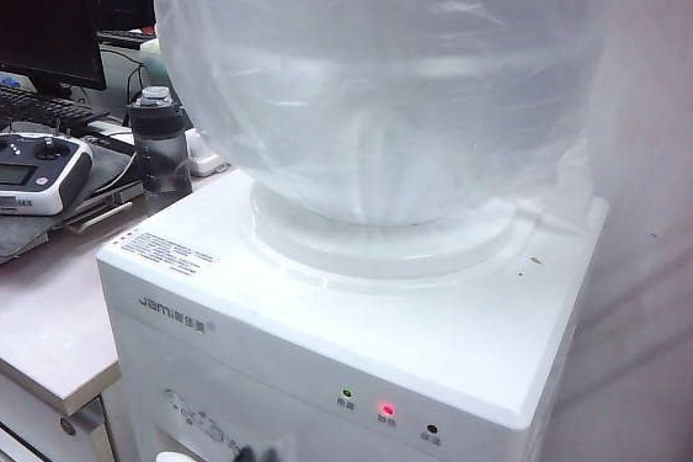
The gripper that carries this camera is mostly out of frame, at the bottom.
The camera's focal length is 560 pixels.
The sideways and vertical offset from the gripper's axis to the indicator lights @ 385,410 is 2 in to the right and 6 in down.
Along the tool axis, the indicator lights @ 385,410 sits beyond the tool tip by 6 in.
